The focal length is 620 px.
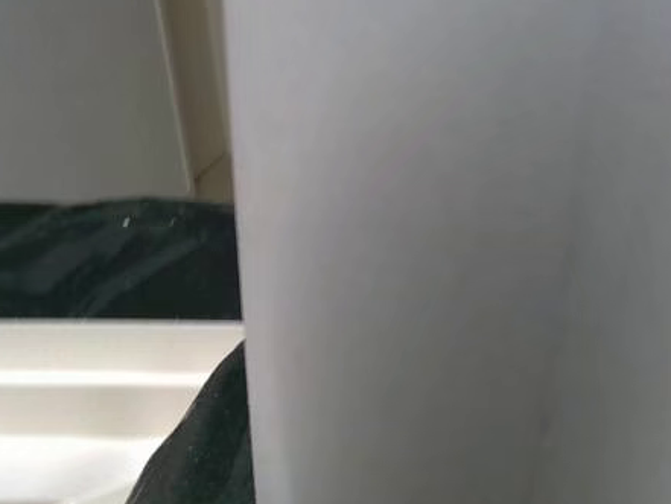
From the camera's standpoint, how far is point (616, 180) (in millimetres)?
47

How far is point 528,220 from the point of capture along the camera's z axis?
0.156 ft

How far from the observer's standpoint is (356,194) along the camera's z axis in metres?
0.050

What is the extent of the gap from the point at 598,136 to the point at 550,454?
0.028 m

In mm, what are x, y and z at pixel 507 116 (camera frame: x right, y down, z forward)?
(13, -10, 45)

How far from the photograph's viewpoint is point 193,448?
2.54 inches

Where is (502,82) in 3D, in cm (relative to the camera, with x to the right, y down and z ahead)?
(1.2, -1.2, 4.5)

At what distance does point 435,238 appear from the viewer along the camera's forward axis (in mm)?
49

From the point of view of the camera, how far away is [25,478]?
0.242 meters

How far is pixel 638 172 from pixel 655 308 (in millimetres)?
12

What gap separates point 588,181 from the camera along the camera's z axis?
0.046 m

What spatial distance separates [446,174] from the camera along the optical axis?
0.155 ft

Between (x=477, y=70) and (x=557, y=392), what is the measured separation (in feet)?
0.091

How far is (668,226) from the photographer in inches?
1.89

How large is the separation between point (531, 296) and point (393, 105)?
0.019m

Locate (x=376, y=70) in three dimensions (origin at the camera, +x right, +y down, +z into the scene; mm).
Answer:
(3, -14, 47)

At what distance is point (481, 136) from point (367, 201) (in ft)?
0.034
